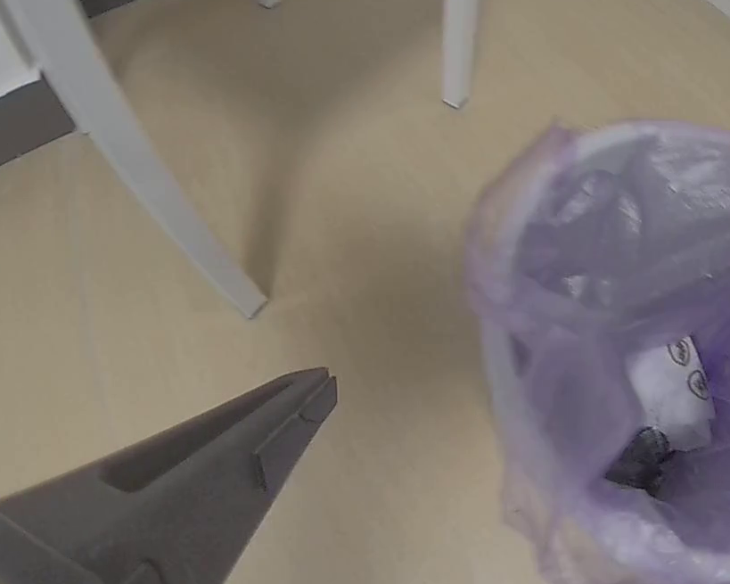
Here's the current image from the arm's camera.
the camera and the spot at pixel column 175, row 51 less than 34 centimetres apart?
no
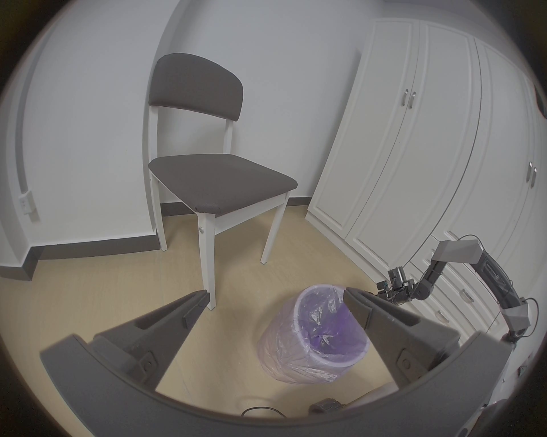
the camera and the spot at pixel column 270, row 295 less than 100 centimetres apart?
yes
